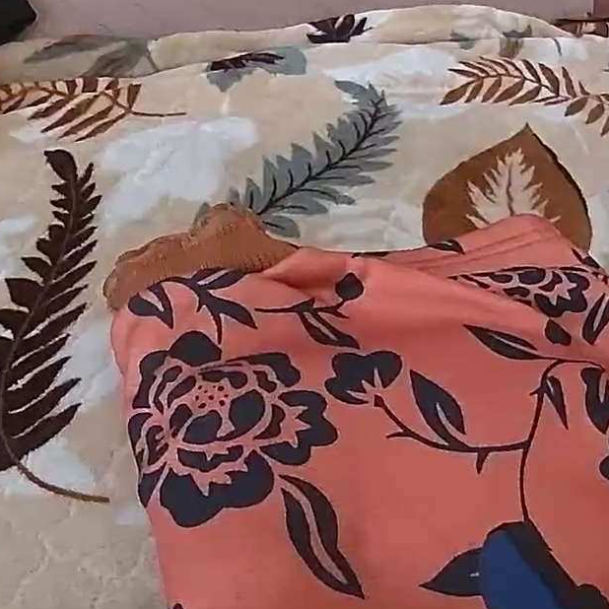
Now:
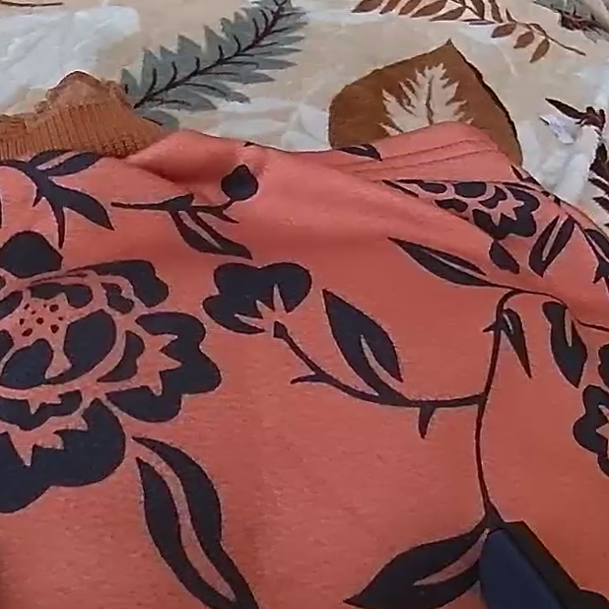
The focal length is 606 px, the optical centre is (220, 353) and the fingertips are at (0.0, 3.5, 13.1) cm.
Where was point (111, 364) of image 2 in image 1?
[263, 427]
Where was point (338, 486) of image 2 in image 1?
[417, 507]
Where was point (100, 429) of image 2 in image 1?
[256, 470]
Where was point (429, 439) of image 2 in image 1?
[483, 474]
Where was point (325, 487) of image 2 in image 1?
[408, 508]
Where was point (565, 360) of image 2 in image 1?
[596, 413]
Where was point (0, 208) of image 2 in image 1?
[171, 313]
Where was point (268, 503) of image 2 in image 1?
[370, 518]
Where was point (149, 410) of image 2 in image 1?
[289, 457]
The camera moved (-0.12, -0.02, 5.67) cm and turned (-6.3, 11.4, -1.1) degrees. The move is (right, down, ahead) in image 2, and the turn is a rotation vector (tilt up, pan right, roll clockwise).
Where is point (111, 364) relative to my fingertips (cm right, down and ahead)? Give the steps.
Match in image 1: (263, 427)
Lens distortion: small
With the camera's turn undone = (263, 427) rotated by (6.3, -11.4, 1.1) degrees = (141, 360)
Parallax in x = 141 - 111 = 30 px
Pixels from centre = 141 - 220 = -79 px
Depth = (focal length * move right - pixels from centre * move ahead) / parallax = (606 * (-0.12) - (-79) * 5.67) / 30 = (-72.72 - (-447.93)) / 30 = 375.21 / 30 = 12.5 cm
Right of the camera = (x - centre x) * depth / focal length = (111 - 220) * 12.5 / 606 = -2.2 cm
Down from the camera = (y - centre y) * depth / focal length = (364 - 353) * 12.5 / 606 = 0.2 cm
Offset = (right, down, depth) - fingertips = (-2.2, 0.2, 12.5) - (0.0, 3.5, 13.1) = (-2.2, -3.3, -0.6) cm
Between the fingers? no
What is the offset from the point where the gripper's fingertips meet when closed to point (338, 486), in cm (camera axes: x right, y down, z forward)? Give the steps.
Match in image 1: (417, 507)
Lens distortion: too large to triangulate
Depth ≈ 11.3 cm
Right of the camera ≈ 2.3 cm
Down from the camera ≈ 2.6 cm
Offset = (right, down, depth) - fingertips = (2.3, 2.6, 11.3) - (0.0, 3.5, 13.1) = (2.3, -0.9, -1.8) cm
Between the fingers? maybe
